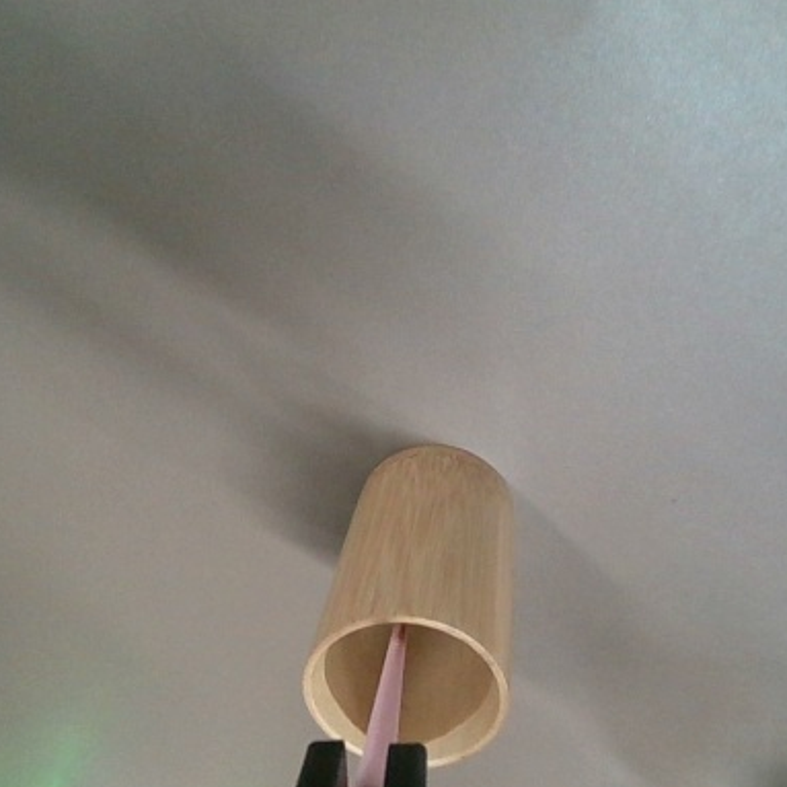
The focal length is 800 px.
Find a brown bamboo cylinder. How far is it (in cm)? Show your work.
Location: (426, 559)
Edges: (333, 585), (511, 619)
Size in pixels = √((511 - 333)² + (619 - 585)²) = 181 px
Physical size ≈ 7.2 cm
Distance = focal length · physical size / size in pixels = 800 · 7.2 / 181 = 31.8 cm
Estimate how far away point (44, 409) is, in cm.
40.0
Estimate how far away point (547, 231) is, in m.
0.322
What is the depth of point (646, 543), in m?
0.399
